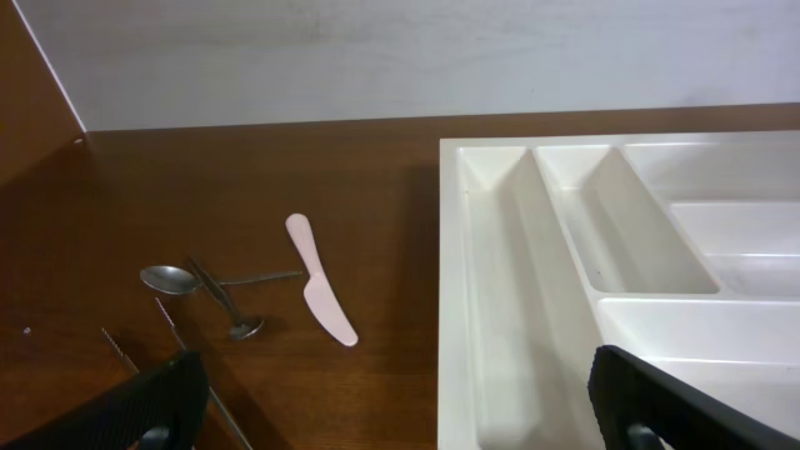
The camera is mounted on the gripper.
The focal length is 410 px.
1. Of the gripper's right or left sides in the wrist camera view, which one has the pale plastic knife @ <318, 293>?
left
2. Suppose someone nudged the pale plastic knife @ <318, 293> closer to the gripper. In the camera's view, would it shift left or right?
right
3. For a loop over y counting down from height-1 in top-left-origin pixel coordinates, which is reached first, the pale plastic knife @ <318, 293> or the handle @ <298, 225>?
the pale plastic knife
4. If you convert top-origin pixel y to y-up coordinates using y' = height - y, which has the larger y', the utensil @ <245, 326> or the handle @ <298, 225>?
the handle
